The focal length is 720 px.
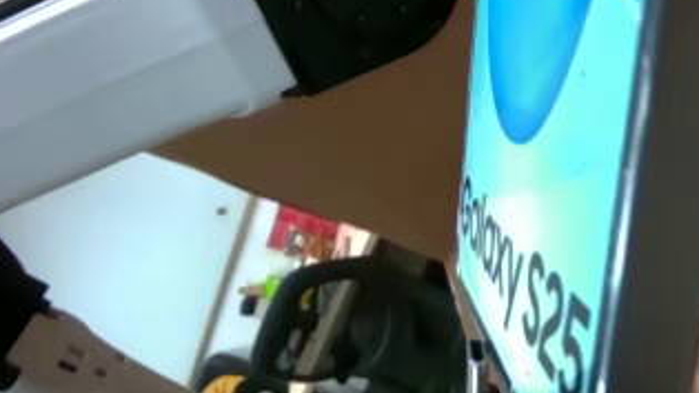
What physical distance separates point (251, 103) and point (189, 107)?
0.021 meters

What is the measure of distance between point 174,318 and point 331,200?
1.991 metres

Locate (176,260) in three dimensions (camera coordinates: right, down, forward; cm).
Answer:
(-59.7, 23.6, 267.8)

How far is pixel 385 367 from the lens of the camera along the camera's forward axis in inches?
81.07

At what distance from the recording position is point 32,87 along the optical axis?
10.22 inches

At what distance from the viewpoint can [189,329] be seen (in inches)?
107.82

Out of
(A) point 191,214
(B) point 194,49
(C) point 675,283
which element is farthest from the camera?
(A) point 191,214

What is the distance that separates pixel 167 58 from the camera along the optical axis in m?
0.251

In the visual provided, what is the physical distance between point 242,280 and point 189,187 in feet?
1.232

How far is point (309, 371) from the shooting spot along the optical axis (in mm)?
2126

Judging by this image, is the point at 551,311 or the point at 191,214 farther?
the point at 191,214

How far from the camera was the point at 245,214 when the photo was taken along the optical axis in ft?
8.512

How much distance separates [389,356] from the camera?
203.2 cm

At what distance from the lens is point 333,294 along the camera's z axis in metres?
2.018

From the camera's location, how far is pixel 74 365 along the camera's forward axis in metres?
0.352

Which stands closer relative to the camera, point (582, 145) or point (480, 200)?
point (582, 145)

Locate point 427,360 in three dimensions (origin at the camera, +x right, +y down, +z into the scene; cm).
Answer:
(22.5, 47.1, 202.6)

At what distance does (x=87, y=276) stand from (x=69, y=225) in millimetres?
189

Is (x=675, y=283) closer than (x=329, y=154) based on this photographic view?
Yes

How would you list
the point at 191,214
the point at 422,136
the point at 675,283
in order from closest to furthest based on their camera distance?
the point at 675,283, the point at 422,136, the point at 191,214

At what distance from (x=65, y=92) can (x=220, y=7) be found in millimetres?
61

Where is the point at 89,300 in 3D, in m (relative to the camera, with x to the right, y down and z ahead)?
(-0.905, 0.380, 2.718)
